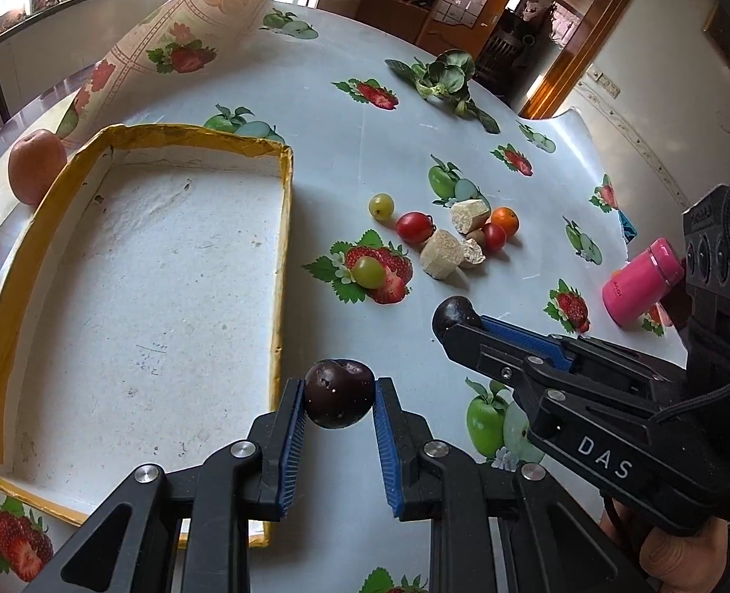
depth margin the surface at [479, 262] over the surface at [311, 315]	74 millimeters
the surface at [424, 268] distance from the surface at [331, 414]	202 millimeters
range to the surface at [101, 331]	164 millimeters
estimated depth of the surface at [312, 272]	249 millimeters
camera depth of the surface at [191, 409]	166 millimeters
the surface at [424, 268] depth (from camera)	287 millimeters
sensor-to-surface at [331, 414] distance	107 millimeters
